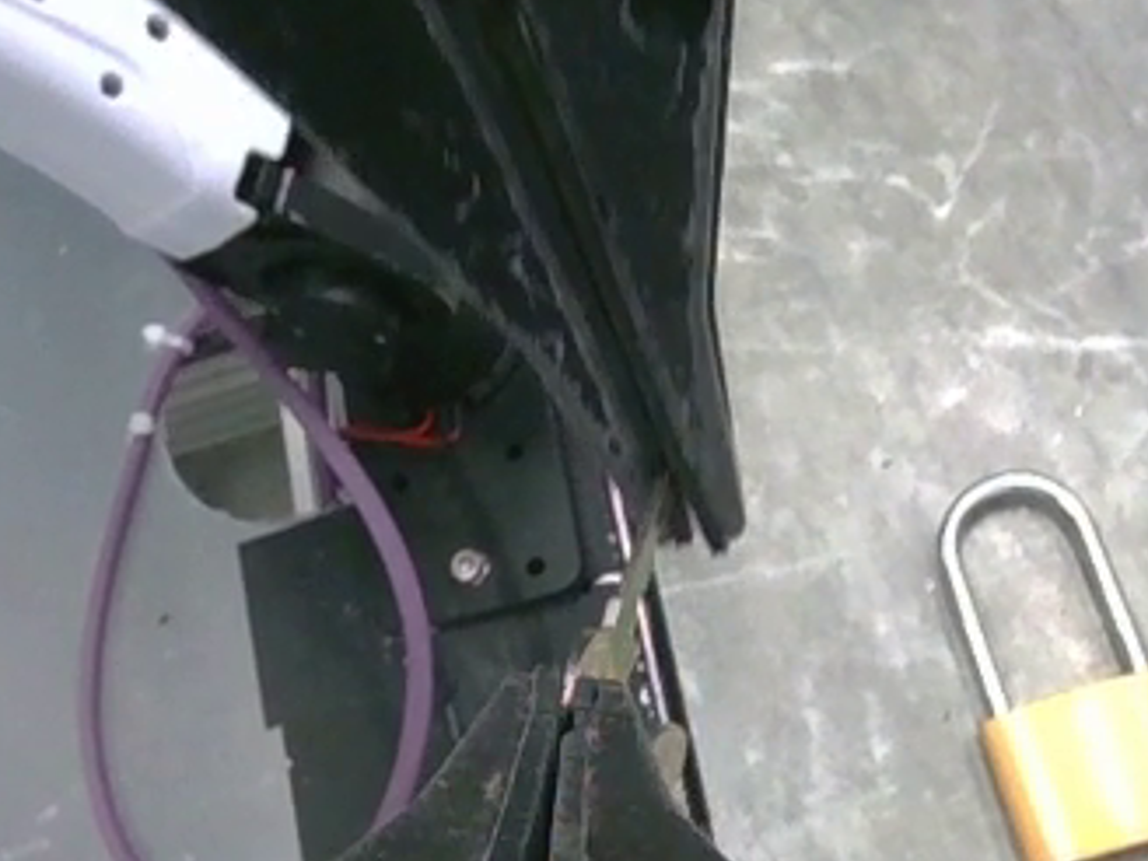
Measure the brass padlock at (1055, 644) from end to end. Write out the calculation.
Real span ≈ 11.5 cm
Edges: (994, 478), (1131, 849)
Apparent span = √((1131 - 994)² + (849 - 478)²) = 395 px
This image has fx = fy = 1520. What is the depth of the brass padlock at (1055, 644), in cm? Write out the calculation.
Depth = focal length · real span / apparent span = 1520 · 11.5 / 395 = 44.3 cm
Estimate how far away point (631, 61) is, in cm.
12.9
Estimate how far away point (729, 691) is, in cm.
46.3
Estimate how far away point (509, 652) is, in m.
0.480
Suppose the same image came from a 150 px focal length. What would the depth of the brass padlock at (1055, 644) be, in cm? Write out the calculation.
Depth = focal length · real span / apparent span = 150 · 11.5 / 395 = 4.4 cm
